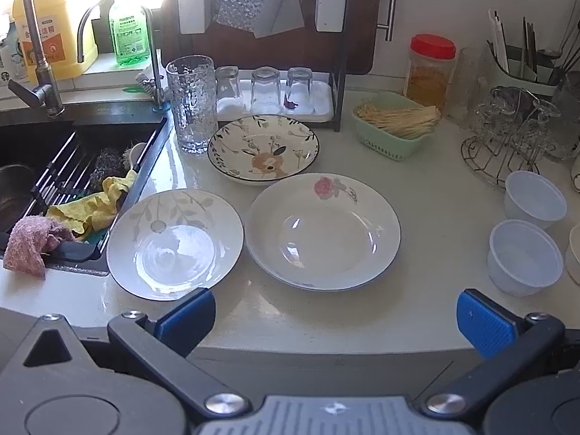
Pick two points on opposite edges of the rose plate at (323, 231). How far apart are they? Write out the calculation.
True span ≈ 20.0 cm
Opposite edges: (245, 232), (401, 232)
Span in the image = 401 - 245 = 156 px
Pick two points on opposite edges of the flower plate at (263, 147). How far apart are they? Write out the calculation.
True span ≈ 18.5 cm
Opposite edges: (207, 153), (319, 143)
Span in the image = √((319 - 207)² + (153 - 143)²) = 112 px
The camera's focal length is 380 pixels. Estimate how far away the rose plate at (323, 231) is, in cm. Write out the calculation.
Depth = focal length × true span / span in the image = 380 × 20.0 / 156 = 48.7 cm
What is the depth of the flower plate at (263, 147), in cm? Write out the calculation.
Depth = focal length × true span / span in the image = 380 × 18.5 / 112 = 62.8 cm
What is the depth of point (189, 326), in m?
0.115
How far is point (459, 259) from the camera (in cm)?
50.7
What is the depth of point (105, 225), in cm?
55.4
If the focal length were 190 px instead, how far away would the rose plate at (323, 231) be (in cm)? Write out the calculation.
Depth = focal length × true span / span in the image = 190 × 20.0 / 156 = 24.4 cm
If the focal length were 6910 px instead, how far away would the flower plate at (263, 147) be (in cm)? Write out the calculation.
Depth = focal length × true span / span in the image = 6910 × 18.5 / 112 = 1141.4 cm
